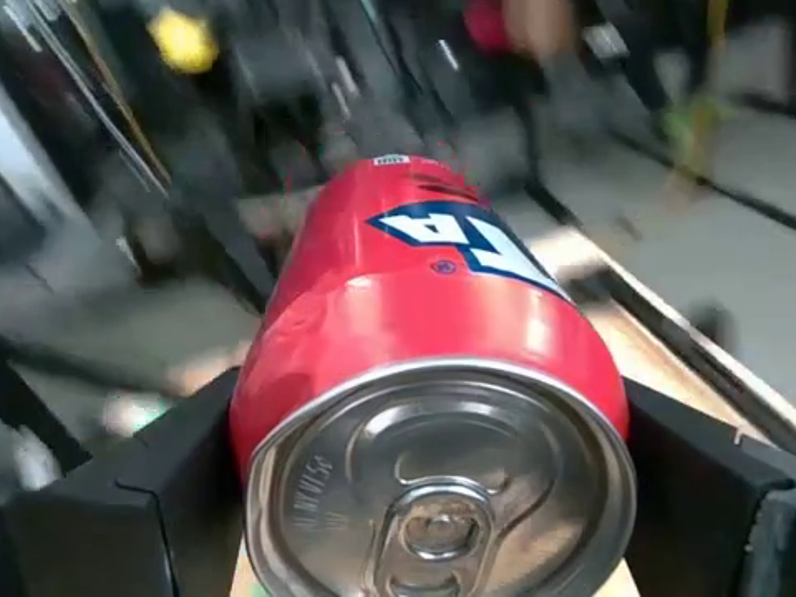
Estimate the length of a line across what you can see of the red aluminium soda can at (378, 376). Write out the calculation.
Actual size: about 5.8 cm
Edge pixels: (241, 376), (619, 376)
Size in the image = 619 - 241 = 378 px
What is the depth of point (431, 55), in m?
3.280
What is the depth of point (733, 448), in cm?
7.0
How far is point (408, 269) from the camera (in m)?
0.083
